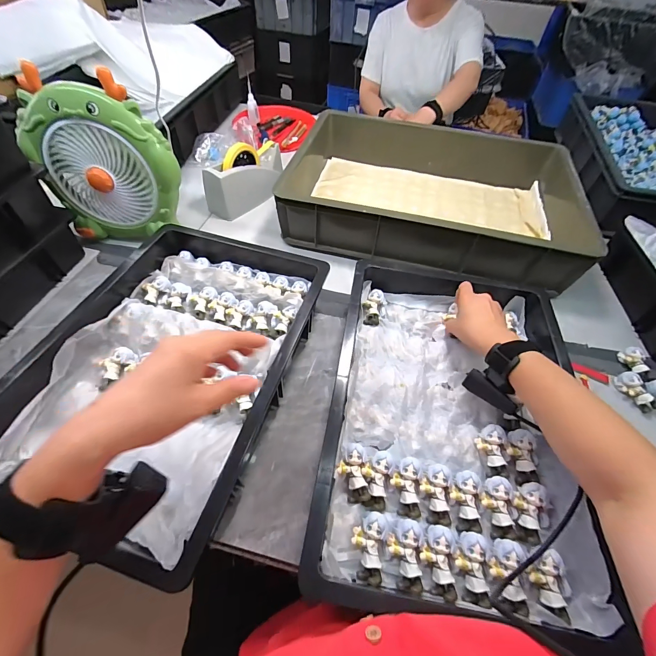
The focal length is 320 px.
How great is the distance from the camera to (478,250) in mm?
600

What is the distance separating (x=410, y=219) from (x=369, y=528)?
48.9 cm

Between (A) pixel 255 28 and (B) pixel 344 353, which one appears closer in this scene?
(B) pixel 344 353

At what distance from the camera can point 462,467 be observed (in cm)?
41.6

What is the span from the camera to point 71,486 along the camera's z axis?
0.198m

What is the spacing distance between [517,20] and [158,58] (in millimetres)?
1755

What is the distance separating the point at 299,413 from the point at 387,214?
381 mm

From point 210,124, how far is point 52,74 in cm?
39.7

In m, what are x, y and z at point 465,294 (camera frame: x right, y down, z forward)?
(0.207, -0.051, 0.490)

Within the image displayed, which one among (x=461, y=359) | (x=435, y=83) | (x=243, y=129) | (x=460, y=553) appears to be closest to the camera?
(x=460, y=553)

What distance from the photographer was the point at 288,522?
401 mm

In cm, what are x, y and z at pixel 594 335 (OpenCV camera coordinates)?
(47.2, 1.3, 57.5)

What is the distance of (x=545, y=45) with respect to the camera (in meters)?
1.535

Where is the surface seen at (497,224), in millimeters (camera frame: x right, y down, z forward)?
(387, -236, 743)

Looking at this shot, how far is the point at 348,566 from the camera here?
0.348 meters

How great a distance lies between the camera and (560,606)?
32.0 centimetres

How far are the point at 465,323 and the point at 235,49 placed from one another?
162.6cm

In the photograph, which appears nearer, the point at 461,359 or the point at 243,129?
the point at 461,359

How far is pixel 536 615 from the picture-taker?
32.2 centimetres

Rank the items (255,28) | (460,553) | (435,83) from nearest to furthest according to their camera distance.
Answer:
1. (460,553)
2. (435,83)
3. (255,28)

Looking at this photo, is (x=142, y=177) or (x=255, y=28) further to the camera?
(x=255, y=28)

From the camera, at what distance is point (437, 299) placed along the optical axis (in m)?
0.571

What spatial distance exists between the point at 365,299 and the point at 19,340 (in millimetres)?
598
